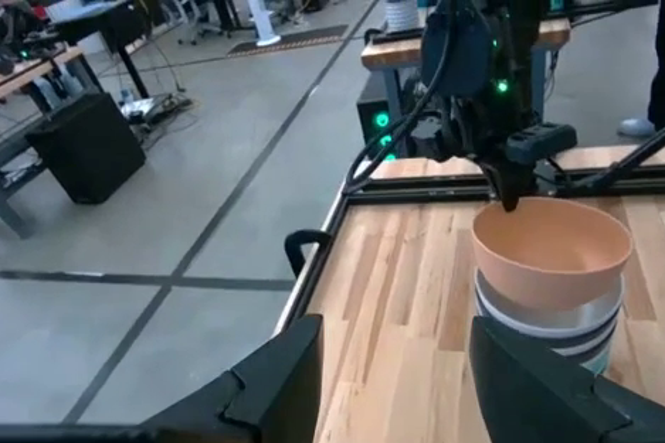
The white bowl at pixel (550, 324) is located 14.9 in from the end effector's fingertips.
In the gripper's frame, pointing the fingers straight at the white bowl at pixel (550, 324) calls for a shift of 6.7 in right and 6.1 in down.
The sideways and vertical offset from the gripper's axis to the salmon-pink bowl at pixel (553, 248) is 7.3 in right and 3.8 in down.
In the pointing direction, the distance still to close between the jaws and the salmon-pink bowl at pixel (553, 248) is 14.0 in.
